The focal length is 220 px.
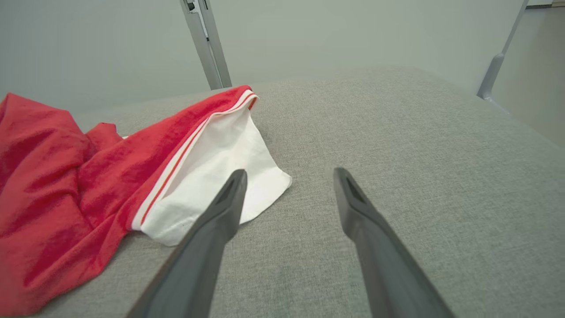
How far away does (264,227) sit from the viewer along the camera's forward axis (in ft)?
0.55

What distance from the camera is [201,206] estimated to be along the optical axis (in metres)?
0.16

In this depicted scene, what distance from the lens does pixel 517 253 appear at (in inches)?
5.45

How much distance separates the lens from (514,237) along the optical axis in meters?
0.15

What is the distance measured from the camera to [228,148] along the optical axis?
202mm

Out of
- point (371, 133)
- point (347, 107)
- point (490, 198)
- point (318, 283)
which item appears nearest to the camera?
point (318, 283)

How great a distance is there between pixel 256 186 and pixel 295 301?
0.09m

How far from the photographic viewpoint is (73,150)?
0.585ft

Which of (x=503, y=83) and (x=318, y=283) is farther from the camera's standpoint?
(x=503, y=83)

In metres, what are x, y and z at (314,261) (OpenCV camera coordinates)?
(0.022, 0.071, 0.148)

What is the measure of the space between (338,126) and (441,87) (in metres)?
0.19

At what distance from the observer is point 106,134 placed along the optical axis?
0.22 metres

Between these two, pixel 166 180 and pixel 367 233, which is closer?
pixel 367 233

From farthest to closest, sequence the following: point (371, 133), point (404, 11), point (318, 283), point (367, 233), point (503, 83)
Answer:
point (503, 83), point (404, 11), point (371, 133), point (318, 283), point (367, 233)

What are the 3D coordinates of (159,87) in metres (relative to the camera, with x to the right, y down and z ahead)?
(-0.368, -0.216, 0.651)

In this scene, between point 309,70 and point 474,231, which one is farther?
point 309,70

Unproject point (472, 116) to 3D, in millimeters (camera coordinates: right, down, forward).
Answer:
(228, -50, 251)

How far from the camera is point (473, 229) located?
15.3 centimetres

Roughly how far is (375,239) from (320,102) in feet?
0.84

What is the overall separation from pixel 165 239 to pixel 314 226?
11.0cm

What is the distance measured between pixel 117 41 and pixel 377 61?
0.75m

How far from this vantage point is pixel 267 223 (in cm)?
17.0

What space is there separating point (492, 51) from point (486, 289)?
3.041 ft
